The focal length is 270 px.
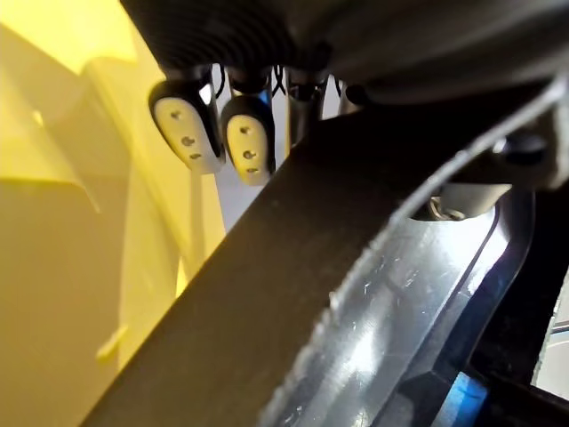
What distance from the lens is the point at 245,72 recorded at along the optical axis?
0.252 ft

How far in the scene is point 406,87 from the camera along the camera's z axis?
0.186 ft

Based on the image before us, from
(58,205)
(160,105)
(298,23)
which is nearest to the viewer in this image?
(298,23)

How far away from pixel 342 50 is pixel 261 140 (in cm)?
5.1

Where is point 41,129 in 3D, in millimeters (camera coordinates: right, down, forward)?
(-106, -38, 112)

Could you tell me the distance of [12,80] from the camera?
3.98 inches

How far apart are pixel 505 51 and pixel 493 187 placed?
0.038 meters

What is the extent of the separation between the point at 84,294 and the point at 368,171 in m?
0.138

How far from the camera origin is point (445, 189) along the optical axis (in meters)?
0.078

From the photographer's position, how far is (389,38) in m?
0.048

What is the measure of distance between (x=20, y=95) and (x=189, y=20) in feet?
0.322

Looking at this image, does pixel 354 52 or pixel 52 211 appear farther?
pixel 52 211

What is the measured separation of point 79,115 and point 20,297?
10.7 cm

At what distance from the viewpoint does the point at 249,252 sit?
6.4cm

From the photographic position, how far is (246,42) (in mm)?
60

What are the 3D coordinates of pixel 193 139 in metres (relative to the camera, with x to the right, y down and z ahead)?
(-0.038, -0.031, 0.102)

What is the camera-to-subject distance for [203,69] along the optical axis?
79 millimetres

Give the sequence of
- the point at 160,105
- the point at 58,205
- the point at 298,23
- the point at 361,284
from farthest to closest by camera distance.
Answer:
the point at 361,284 → the point at 58,205 → the point at 160,105 → the point at 298,23

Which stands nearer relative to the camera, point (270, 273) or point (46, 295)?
point (270, 273)

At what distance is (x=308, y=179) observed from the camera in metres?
0.070

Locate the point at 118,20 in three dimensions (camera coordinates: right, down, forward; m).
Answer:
(-0.113, -0.128, 0.173)

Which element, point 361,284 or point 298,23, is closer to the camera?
point 298,23

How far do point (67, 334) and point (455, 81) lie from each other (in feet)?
0.516
